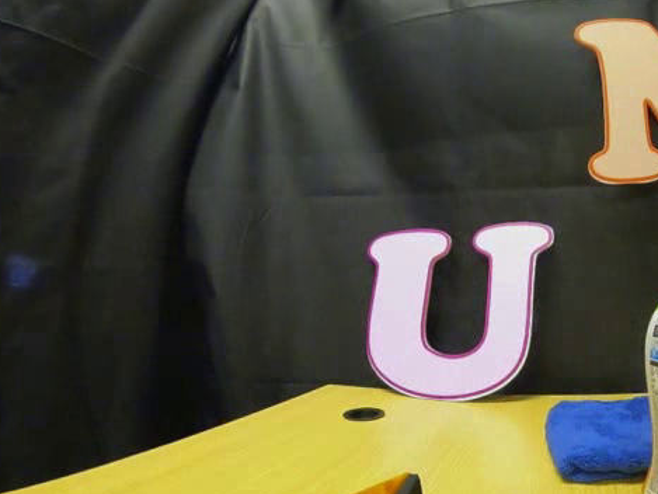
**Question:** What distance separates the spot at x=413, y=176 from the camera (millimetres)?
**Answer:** 912 millimetres or so.

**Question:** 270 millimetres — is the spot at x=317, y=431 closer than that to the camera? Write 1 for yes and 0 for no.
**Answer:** 0

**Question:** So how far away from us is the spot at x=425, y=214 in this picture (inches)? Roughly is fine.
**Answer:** That's 35 inches.

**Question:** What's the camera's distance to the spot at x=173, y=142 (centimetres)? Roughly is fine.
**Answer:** I'd say 99 centimetres.

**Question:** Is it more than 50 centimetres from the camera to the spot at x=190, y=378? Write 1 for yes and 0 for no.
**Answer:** 1

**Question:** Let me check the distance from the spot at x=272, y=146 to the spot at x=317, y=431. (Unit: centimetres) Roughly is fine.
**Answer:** I get 77 centimetres.

